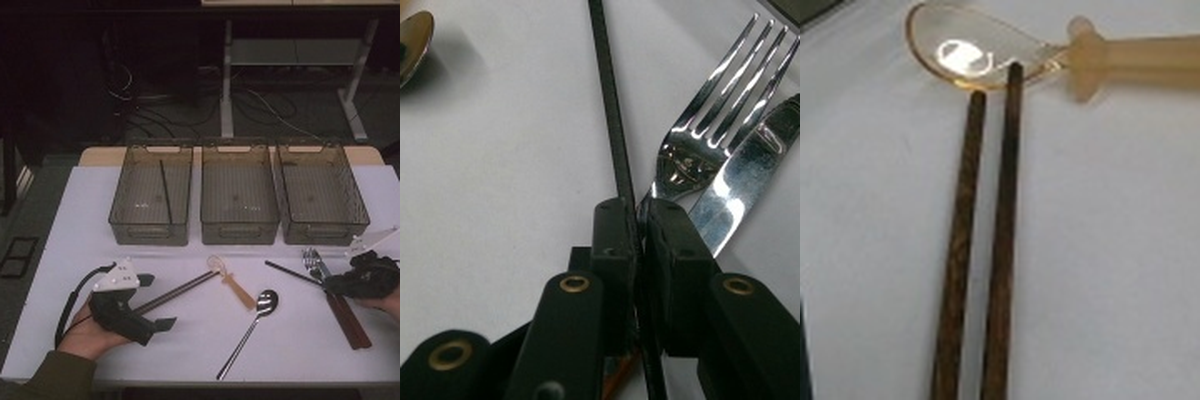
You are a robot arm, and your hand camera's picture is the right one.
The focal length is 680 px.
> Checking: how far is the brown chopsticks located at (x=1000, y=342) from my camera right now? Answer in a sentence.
The brown chopsticks located at (x=1000, y=342) appears at a camera distance of 15.1 cm.
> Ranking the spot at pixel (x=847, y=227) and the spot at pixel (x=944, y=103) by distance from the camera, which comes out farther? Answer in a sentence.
Comparing how far the spot at pixel (x=847, y=227) and the spot at pixel (x=944, y=103) are from the camera, the farther is the spot at pixel (x=944, y=103).
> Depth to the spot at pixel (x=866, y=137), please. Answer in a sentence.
The distance between the lens and the spot at pixel (x=866, y=137) is 19.8 cm.
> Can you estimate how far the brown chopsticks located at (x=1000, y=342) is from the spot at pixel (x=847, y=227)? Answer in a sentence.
The segment joining the spot at pixel (x=847, y=227) and the brown chopsticks located at (x=1000, y=342) has a length of 5.2 cm.
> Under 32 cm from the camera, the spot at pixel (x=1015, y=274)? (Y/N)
Y
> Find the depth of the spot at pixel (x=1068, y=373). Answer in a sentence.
The camera sees the spot at pixel (x=1068, y=373) at a depth of 14.9 cm.
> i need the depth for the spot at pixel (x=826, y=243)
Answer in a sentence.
The distance between the lens and the spot at pixel (x=826, y=243) is 17.2 cm.
